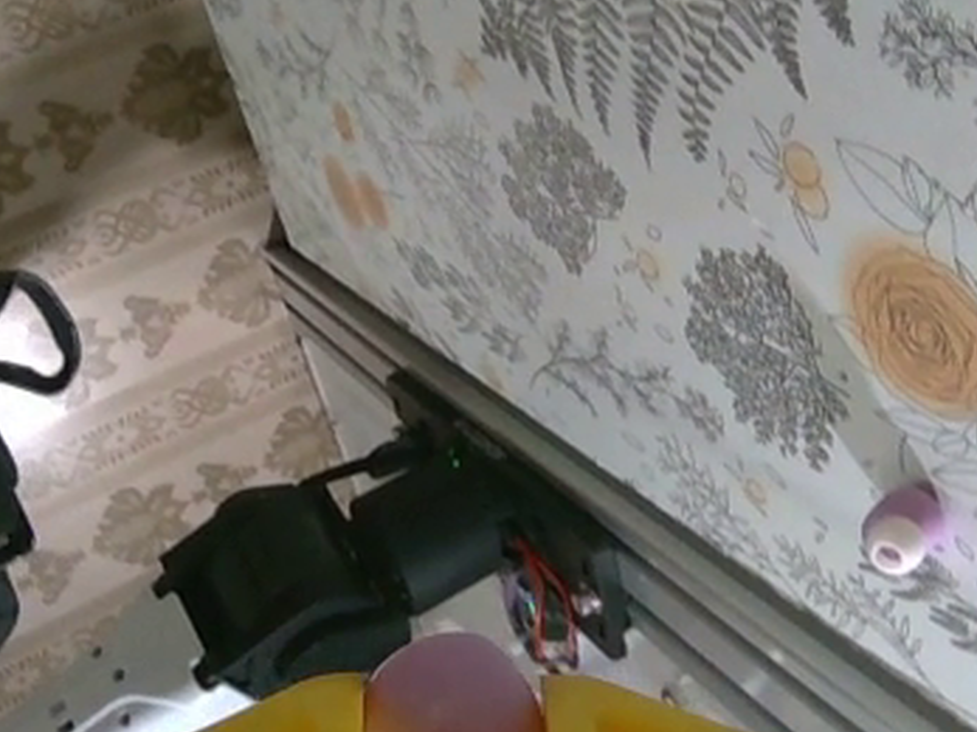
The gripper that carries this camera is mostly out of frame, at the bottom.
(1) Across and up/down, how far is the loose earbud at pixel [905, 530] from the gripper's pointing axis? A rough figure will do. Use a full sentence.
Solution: In the gripper frame, pointing the fingers straight at the loose earbud at pixel [905, 530] calls for a shift of 10 centimeters to the right and 7 centimeters down.
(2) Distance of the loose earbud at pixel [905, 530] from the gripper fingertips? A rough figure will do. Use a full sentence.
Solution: The Euclidean distance from the gripper fingertips to the loose earbud at pixel [905, 530] is 18 centimeters.
